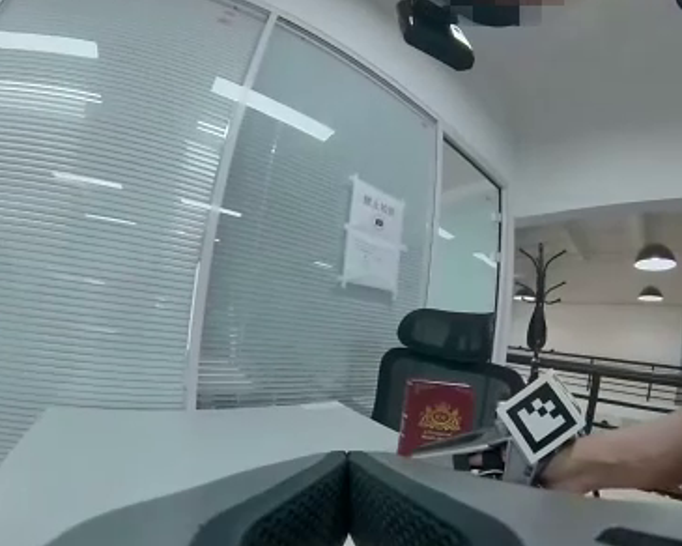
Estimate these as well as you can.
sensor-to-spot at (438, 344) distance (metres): 0.83
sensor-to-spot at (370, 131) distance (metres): 1.30
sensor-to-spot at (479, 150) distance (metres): 1.89
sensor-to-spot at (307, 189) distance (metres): 1.09
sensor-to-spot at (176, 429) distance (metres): 0.62
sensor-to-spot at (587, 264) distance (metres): 4.94
